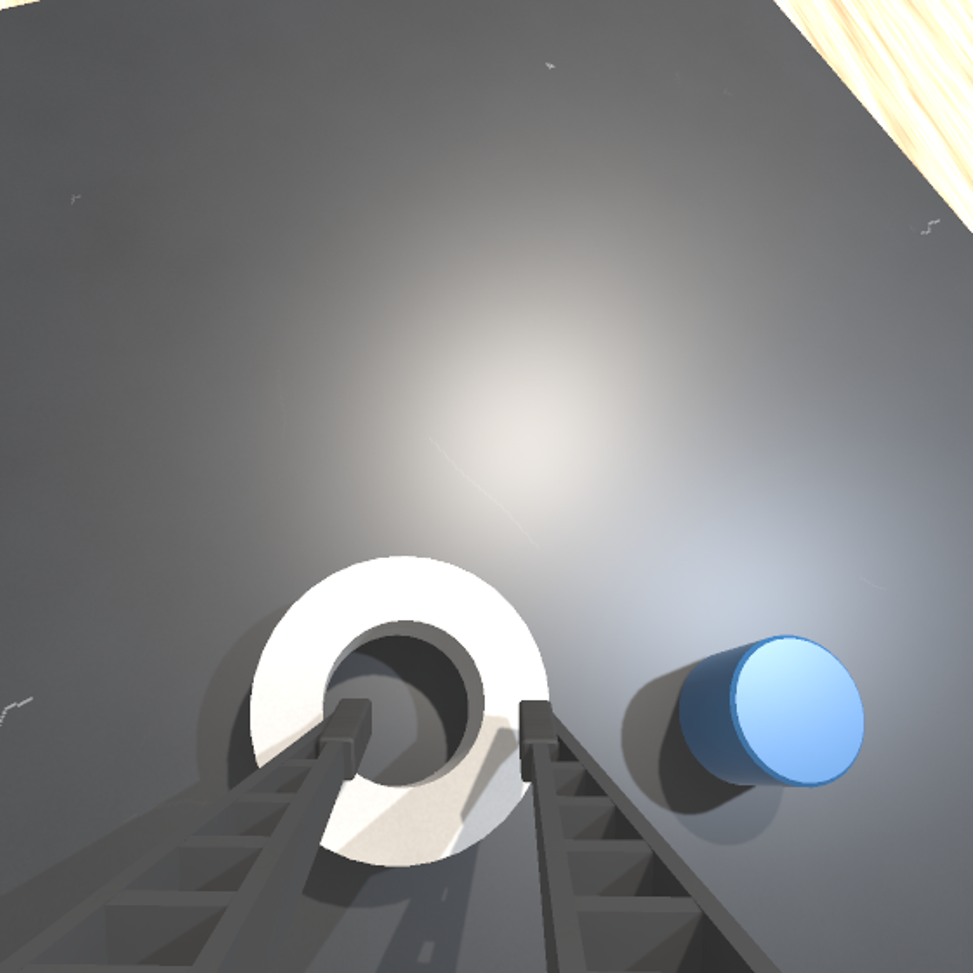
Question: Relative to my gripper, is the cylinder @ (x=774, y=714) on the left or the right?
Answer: Right.

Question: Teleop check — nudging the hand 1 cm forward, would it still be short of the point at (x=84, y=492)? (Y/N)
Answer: Y.

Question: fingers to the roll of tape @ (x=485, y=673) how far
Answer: 1.3 cm.

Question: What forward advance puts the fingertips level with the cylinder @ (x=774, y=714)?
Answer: 1.1 cm.

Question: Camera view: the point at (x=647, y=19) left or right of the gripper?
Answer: Right.

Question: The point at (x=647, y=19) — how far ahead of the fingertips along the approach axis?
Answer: 13.4 cm.

